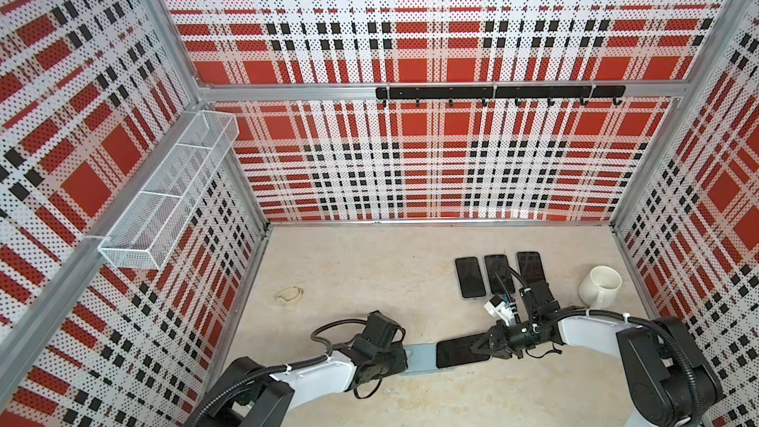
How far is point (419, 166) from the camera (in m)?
1.129
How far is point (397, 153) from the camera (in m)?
1.086
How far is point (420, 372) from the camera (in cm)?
91.0
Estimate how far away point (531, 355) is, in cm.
80.8
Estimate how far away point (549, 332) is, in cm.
72.3
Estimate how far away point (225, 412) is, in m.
0.472
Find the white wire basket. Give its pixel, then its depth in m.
(147, 227), 0.708 m
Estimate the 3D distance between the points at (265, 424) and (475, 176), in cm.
91.7
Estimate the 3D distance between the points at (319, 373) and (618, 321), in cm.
46.7
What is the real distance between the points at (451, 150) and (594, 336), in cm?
67.4
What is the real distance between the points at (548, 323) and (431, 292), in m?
0.413
